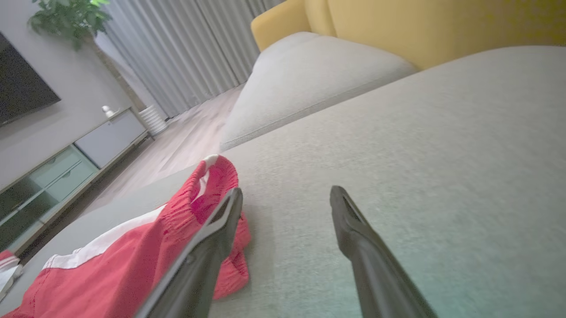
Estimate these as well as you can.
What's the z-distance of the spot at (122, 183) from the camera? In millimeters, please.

Roughly 1934 millimeters.

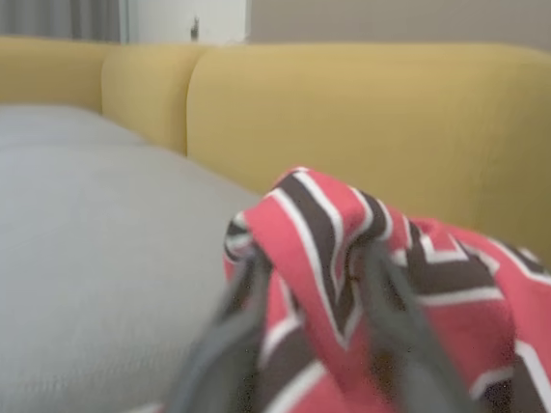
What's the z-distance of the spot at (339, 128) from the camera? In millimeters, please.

Roughly 856 millimeters.

